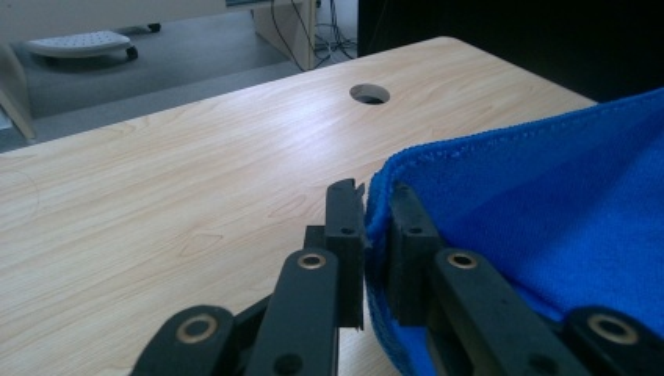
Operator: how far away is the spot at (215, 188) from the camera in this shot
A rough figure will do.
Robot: Roughly 11 inches.
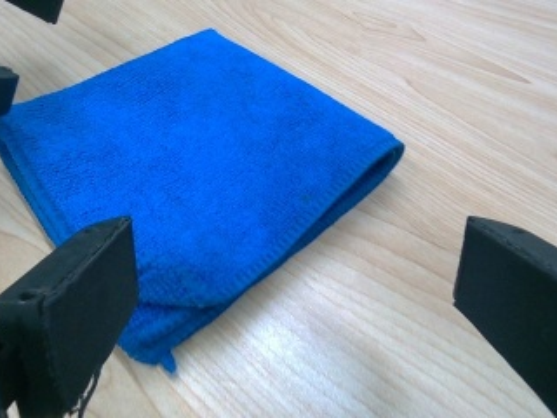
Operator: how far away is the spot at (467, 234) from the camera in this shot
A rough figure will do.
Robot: Roughly 4 inches.
